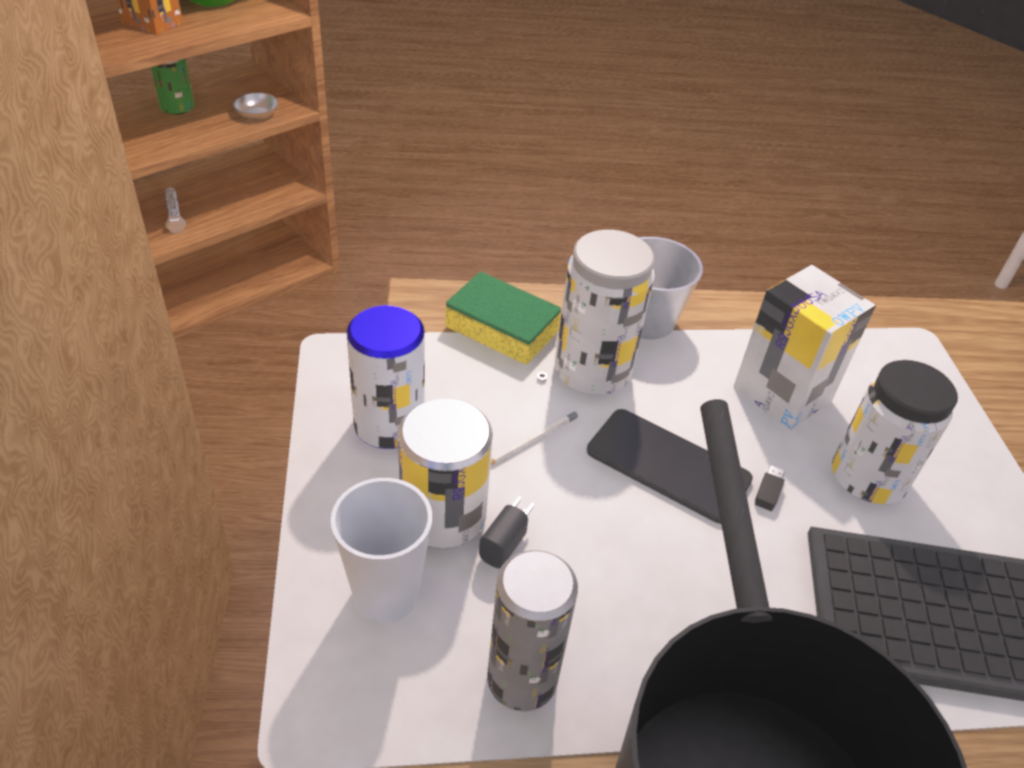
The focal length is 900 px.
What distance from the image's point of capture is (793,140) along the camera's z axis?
2.52 meters

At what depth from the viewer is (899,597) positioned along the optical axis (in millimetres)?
733

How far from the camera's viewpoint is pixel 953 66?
2944 mm

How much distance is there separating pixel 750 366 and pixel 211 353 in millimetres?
1201

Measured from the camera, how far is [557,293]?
3.302 feet

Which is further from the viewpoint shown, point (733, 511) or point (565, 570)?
point (733, 511)

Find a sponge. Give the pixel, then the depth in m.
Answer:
[502, 317], 0.915 m

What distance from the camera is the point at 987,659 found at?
27.36 inches

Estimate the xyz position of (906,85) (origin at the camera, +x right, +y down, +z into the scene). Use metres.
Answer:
(1.235, -0.935, 2.819)

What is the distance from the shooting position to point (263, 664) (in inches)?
51.60

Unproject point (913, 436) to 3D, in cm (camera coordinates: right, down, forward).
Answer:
(33.4, 4.4, 74.9)

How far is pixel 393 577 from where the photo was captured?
64.4 cm

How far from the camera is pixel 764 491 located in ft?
2.64

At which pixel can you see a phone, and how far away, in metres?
(659, 461), 0.827 metres

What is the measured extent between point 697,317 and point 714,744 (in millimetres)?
485

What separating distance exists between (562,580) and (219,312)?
4.639 feet

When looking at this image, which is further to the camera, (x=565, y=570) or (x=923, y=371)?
(x=923, y=371)

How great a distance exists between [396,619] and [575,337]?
1.014 ft

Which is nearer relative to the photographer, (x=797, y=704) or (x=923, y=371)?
(x=797, y=704)
